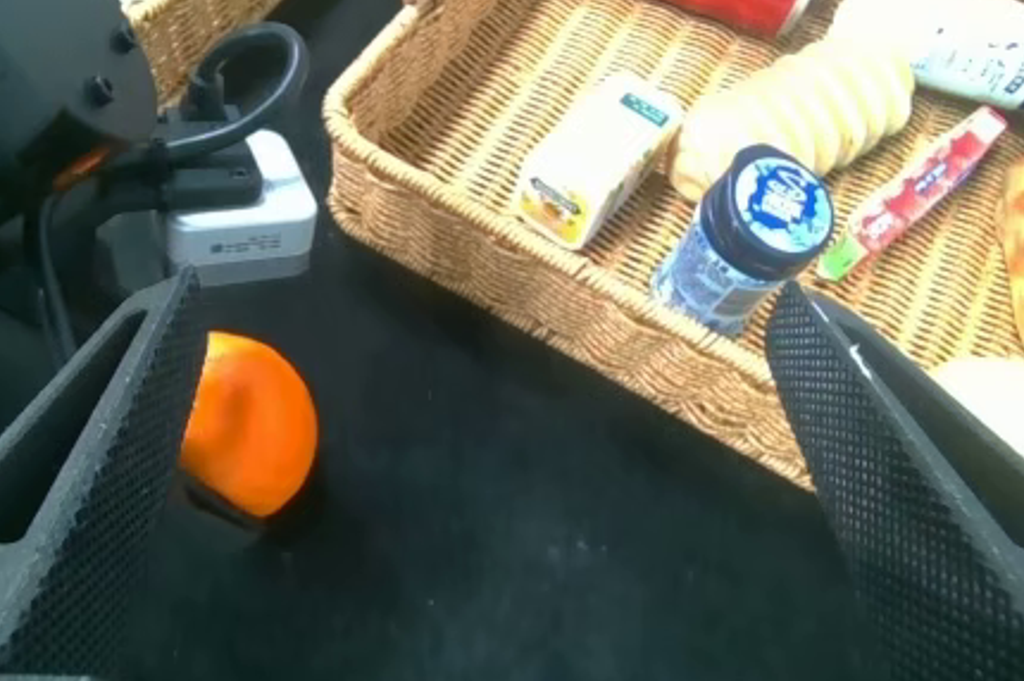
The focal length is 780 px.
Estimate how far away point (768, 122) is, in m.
0.37
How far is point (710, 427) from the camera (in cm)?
34.6
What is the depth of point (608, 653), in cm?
30.8
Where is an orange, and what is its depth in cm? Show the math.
Location: (251, 432)
Edge pixels: (235, 502), (273, 350)
Size in pixels = √((273 - 235)² + (502 - 350)²) = 157 px
Physical size ≈ 5.8 cm
Depth = focal length · physical size / size in pixels = 780 · 5.8 / 157 = 28.8 cm
